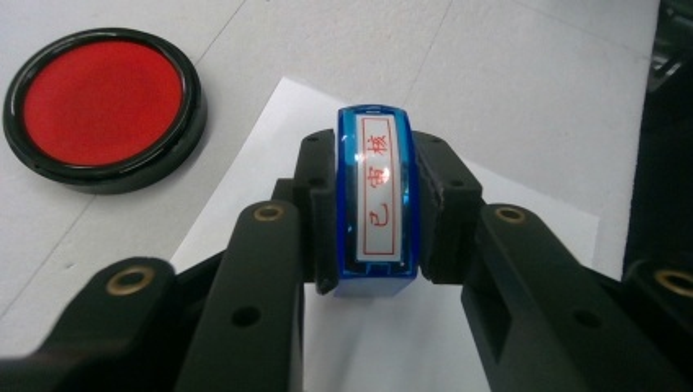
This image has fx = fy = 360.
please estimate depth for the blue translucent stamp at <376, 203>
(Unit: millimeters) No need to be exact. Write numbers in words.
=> Eighty-four millimetres
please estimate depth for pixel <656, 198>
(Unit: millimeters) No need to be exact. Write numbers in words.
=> One hundred fifty-nine millimetres
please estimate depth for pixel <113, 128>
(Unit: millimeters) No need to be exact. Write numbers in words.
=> One hundred thirty millimetres
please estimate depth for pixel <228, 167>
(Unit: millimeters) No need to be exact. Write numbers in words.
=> One hundred forty-one millimetres
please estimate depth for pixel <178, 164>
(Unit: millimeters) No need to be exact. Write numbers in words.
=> One hundred thirty-eight millimetres
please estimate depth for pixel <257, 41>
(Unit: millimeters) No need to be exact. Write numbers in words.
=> One hundred sixty-three millimetres
